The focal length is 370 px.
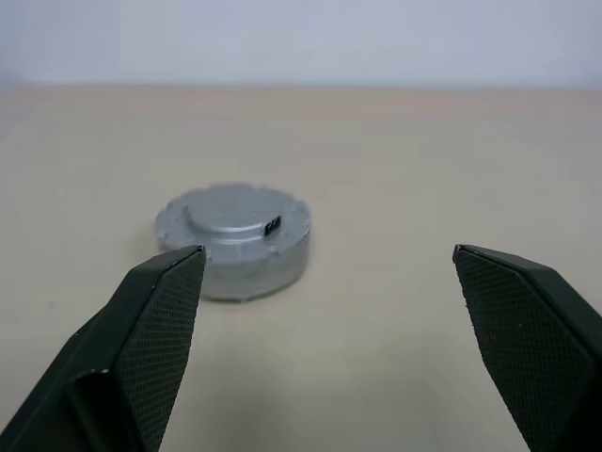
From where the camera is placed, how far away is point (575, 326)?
0.06m

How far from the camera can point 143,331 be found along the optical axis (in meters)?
0.06

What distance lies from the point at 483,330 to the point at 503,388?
13mm

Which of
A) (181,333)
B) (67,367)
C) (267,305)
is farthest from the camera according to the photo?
(267,305)

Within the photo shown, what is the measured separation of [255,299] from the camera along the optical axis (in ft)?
0.65

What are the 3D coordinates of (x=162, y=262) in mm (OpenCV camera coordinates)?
(-31, 7, 82)

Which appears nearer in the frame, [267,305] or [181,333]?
[181,333]

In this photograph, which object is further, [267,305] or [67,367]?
[267,305]

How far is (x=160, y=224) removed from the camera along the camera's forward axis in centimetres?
20.6

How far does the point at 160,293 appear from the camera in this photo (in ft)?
0.23

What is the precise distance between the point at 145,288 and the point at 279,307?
5.13 inches

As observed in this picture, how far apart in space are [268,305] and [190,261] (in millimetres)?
112

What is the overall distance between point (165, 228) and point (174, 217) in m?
0.01

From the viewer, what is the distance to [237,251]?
7.65 inches

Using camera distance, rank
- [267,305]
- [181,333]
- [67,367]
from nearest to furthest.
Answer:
[67,367], [181,333], [267,305]

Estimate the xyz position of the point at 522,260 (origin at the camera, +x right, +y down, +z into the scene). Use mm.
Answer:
(48, 7, 80)

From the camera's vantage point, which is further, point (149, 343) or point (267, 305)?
point (267, 305)

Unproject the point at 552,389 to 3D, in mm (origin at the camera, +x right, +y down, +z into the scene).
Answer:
(44, 28, 64)

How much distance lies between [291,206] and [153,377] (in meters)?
0.17

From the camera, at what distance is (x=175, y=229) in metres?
0.20

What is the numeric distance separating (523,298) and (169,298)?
0.07m

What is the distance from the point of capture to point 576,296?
6.7cm

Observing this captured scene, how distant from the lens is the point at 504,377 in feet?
0.26
